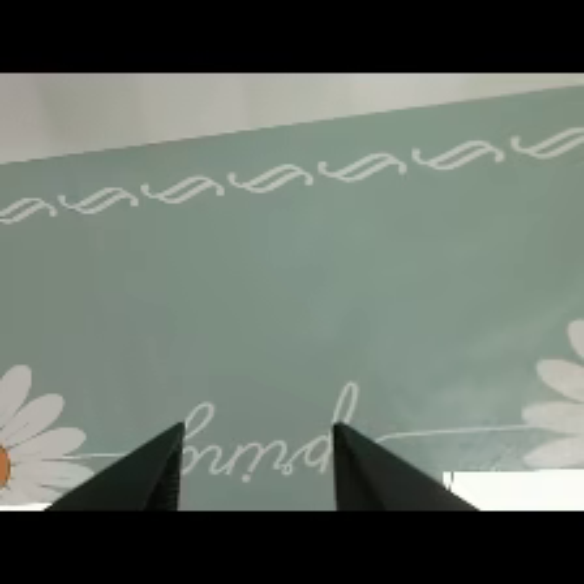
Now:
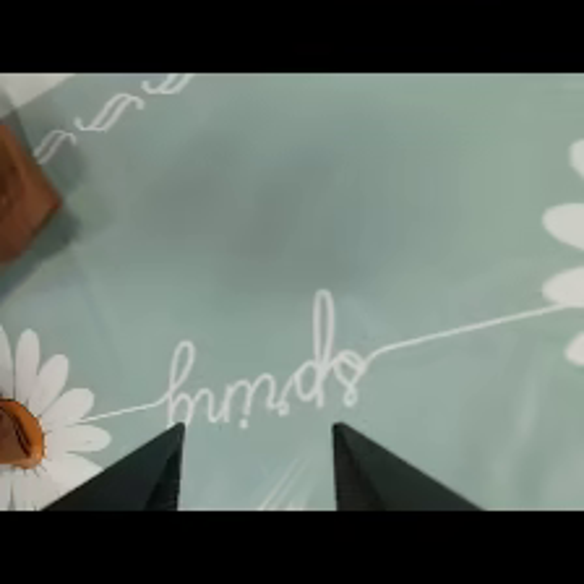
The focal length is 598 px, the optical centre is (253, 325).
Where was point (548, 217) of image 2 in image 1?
[540, 365]
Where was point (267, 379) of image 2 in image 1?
[280, 445]
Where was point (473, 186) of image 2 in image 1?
[494, 330]
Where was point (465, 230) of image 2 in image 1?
[479, 360]
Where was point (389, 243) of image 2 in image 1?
[418, 357]
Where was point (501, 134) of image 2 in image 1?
[525, 299]
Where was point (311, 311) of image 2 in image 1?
[337, 397]
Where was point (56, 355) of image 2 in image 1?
[50, 394]
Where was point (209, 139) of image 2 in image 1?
[280, 237]
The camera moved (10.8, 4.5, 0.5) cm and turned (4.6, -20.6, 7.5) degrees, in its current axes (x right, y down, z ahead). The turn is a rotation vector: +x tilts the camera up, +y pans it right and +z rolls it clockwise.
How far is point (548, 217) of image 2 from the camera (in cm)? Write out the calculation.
Match in image 1: (540, 365)
Lens distortion: small
Corrected for the turn = (540, 365) rotated by (-4.6, 20.6, -7.5) degrees = (889, 367)
Disparity in x = 889 - 548 = 341 px
Pixels from centre = 889 - 253 = 636 px
Depth = (focal length · move right - pixels from centre · move ahead) / disparity = (598 · 10.8 - 636 · 0.5) / 341 = (6458.4 - 318) / 341 = 6140.4 / 341 = 18.0 cm
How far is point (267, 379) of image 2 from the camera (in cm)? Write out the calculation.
Match in image 1: (280, 445)
Lens distortion: small
Corrected for the turn = (280, 445) rotated by (-4.6, 20.6, -7.5) degrees = (533, 490)
Disparity in x = 533 - 267 = 266 px
Pixels from centre = 533 - 253 = 280 px
Depth = (focal length · move right - pixels from centre · move ahead) / disparity = (598 · 10.8 - 280 · 0.5) / 266 = (6458.4 - 140) / 266 = 6318.4 / 266 = 23.8 cm
